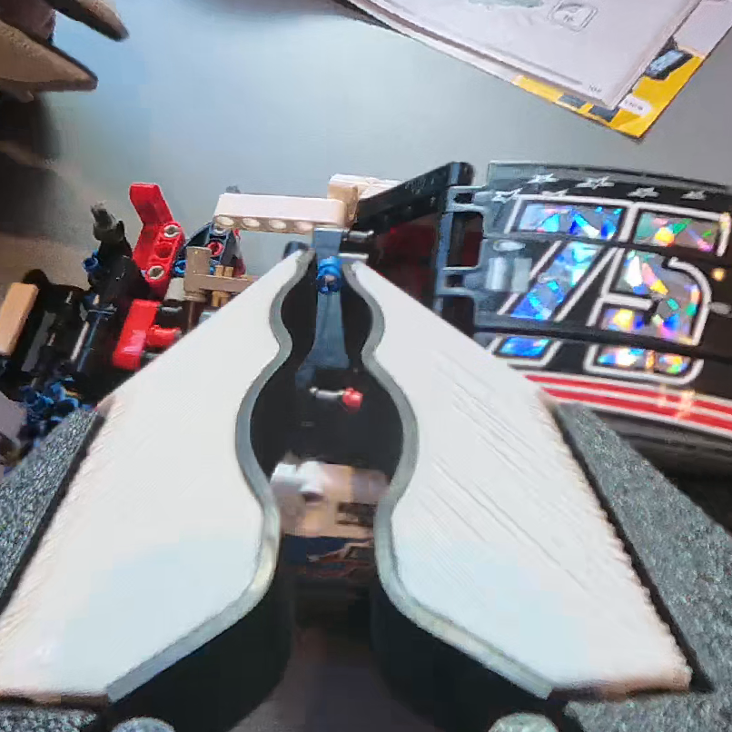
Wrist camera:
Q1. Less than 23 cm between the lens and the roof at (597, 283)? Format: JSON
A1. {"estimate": true}

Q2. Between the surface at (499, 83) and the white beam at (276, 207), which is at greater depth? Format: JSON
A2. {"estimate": "surface at (499, 83)"}

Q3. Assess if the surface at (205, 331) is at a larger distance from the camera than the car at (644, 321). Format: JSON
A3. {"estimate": false}

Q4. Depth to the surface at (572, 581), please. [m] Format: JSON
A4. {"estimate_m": 0.075}

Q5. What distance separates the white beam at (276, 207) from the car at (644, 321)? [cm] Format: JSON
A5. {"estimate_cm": 10.4}

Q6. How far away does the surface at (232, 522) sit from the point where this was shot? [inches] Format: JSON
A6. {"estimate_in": 3.1}

